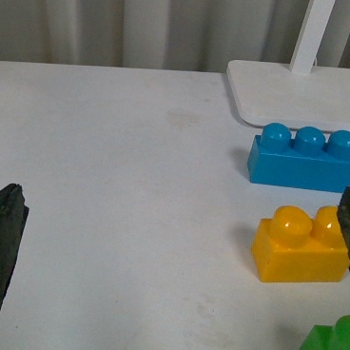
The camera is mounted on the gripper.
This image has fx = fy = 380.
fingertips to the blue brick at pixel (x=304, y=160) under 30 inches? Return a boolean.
True
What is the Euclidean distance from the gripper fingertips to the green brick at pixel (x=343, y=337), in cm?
17.4 centimeters
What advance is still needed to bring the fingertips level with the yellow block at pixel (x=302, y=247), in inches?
4.5 inches
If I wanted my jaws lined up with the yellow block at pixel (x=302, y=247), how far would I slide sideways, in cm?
10.5 centimeters to the right
